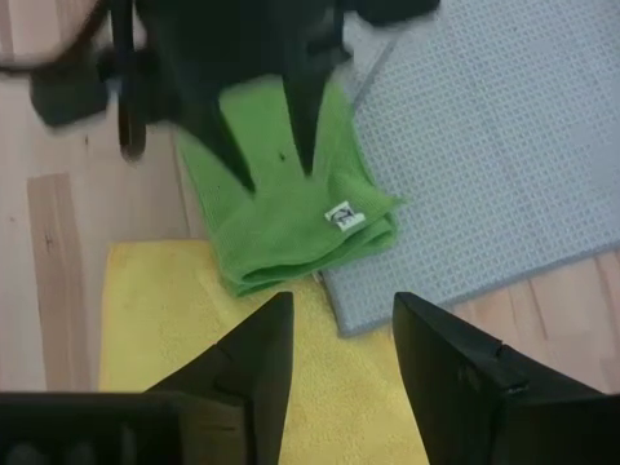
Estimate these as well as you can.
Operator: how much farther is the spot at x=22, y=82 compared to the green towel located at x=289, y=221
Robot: The range offset of the spot at x=22, y=82 beyond the green towel located at x=289, y=221 is 57 mm.
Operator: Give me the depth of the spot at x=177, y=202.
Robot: The z-distance from the camera to the spot at x=177, y=202 is 359 mm.
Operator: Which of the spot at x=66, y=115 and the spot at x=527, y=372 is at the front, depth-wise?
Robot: The nearer to the camera, of the spot at x=66, y=115 and the spot at x=527, y=372, is the spot at x=527, y=372.
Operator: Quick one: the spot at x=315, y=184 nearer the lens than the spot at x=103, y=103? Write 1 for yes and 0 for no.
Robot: 0
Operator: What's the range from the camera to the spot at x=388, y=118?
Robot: Looking through the camera, the spot at x=388, y=118 is about 375 mm away.
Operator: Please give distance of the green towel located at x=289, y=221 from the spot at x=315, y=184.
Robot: As the crow flies, the green towel located at x=289, y=221 to the spot at x=315, y=184 is 37 mm.
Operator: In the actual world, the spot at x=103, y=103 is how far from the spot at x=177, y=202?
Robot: The estimated distance from the spot at x=177, y=202 to the spot at x=103, y=103 is 180 mm.
